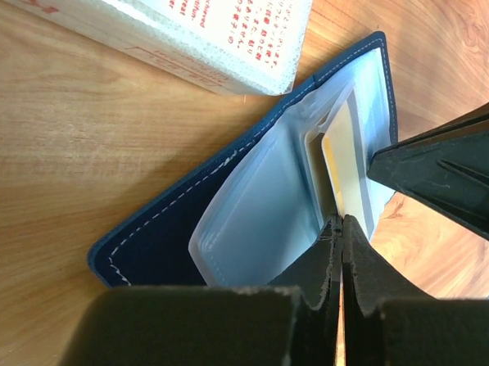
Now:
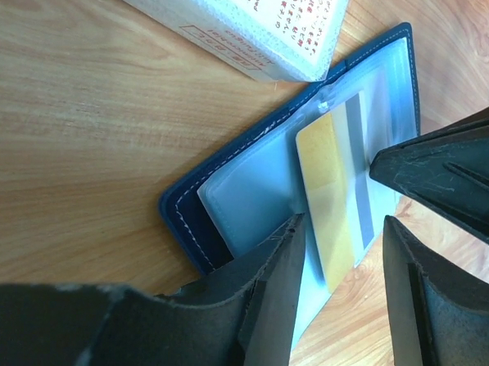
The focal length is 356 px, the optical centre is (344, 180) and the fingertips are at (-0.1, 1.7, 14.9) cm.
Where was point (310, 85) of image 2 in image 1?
[282, 97]
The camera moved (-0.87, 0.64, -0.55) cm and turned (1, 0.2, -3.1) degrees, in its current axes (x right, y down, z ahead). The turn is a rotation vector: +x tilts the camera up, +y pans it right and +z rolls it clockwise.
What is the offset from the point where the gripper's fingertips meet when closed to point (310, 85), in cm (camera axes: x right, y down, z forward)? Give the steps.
Same point in image 1: (282, 97)
Lens distortion: small
Corrected for the turn = (282, 97) rotated by (-1, -0.2, 3.1) degrees = (285, 100)
Shift in x = 285 - 310 = -25 px
Pixels from centre = 285 - 344 = -59 px
Depth = (focal length · move right - pixels from centre · move ahead) / shift = (356 · (-0.87) - (-59) · (-0.55)) / (-25) = (-309.72 - 32.45) / (-25) = -342.17 / (-25) = 13.7 cm
Right of the camera = (x - centre x) · depth / focal length = (310 - 344) · 13.7 / 356 = -1.3 cm
Down from the camera = (y - centre y) · depth / focal length = (85 - 180) · 13.7 / 356 = -3.7 cm
From the fingertips = (right, down, depth) - fingertips = (-1.3, -3.7, 13.7) - (-0.1, 1.7, 14.9) = (-1.2, -5.4, -1.2) cm
Would closing now pinch that exact spot? no
